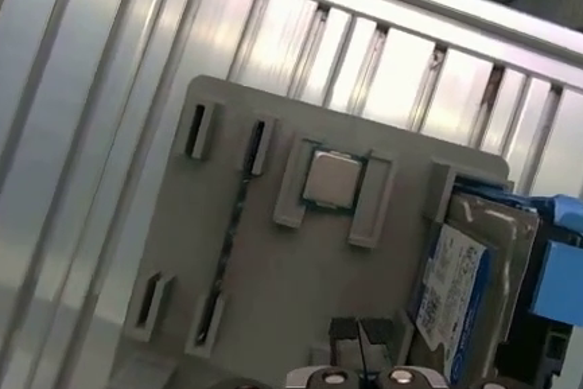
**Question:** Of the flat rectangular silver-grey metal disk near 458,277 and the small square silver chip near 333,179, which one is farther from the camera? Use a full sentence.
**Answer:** Of the small square silver chip near 333,179 and the flat rectangular silver-grey metal disk near 458,277, the camera is farther from the small square silver chip.

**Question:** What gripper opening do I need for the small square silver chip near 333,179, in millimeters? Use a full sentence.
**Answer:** The small square silver chip near 333,179 has a width of 30 millimeters.

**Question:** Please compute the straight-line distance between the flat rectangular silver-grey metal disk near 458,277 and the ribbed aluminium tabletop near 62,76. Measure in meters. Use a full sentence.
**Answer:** A straight line from the flat rectangular silver-grey metal disk near 458,277 to the ribbed aluminium tabletop near 62,76 would be 0.268 meters long.

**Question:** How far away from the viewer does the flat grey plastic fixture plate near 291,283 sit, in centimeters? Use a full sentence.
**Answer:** Measured from the camera, the flat grey plastic fixture plate near 291,283 is 33.0 centimeters away.

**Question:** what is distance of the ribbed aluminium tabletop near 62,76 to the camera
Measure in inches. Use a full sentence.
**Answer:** The z-distance from the camera to the ribbed aluminium tabletop near 62,76 is 13.4 inches.

